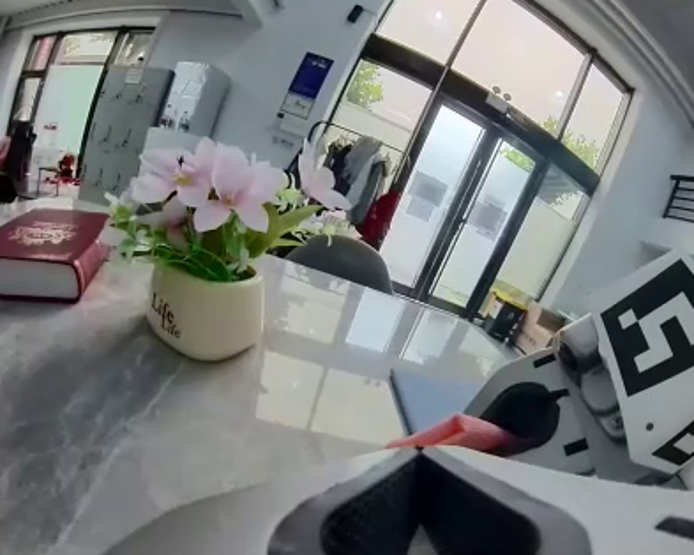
farther one between the spot at column 571, row 349 and the spot at column 354, row 73 = spot at column 354, row 73
the spot at column 438, row 243–the vase seen at column 205, row 310 distance (feet) = 10.7
the spot at column 428, row 304 distance to camera (feet) = 11.2
the vase seen at column 205, row 310 camera range (feet) = 0.8
the spot at column 527, row 80 range from camera (feet) = 8.4
